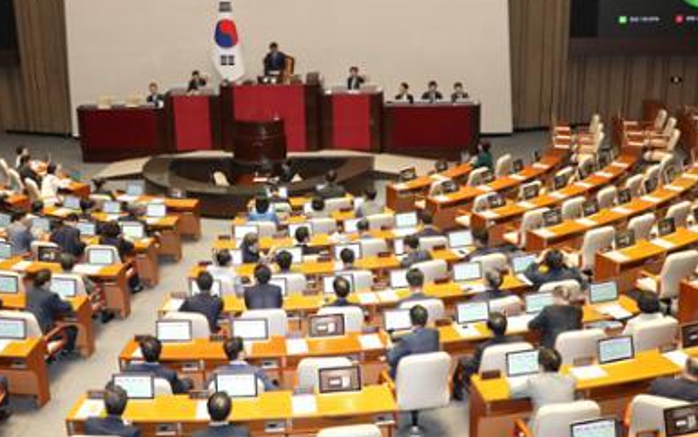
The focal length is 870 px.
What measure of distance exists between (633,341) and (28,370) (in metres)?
6.00

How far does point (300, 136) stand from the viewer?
19.2m

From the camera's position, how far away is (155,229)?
43.8 ft

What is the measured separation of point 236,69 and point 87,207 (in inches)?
297

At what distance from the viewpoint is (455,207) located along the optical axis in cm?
1429

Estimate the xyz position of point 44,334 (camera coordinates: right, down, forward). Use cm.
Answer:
(-341, 130, 957)

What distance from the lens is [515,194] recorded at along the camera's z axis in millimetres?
15808

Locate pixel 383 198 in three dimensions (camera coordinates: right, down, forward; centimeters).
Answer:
(67, -40, 1720)

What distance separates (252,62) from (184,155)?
128 inches

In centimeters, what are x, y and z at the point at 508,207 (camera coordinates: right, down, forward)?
(245, -18, 1358)

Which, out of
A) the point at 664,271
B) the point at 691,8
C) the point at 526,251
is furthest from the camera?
the point at 691,8

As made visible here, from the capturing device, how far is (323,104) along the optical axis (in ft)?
63.2

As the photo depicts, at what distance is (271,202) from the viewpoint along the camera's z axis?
14.5 m

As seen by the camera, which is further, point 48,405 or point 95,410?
point 48,405

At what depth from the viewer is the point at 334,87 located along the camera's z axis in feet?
66.7

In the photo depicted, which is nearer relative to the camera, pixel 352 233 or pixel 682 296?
pixel 682 296

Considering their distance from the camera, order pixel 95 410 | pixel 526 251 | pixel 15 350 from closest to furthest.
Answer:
pixel 95 410
pixel 15 350
pixel 526 251

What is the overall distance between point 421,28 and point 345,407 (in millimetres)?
14804

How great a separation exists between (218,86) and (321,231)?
8.60 meters

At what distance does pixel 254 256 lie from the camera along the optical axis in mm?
11396

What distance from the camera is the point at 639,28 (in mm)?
20721

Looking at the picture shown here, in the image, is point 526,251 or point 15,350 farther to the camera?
point 526,251

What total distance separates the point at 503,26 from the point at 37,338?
14.8 meters
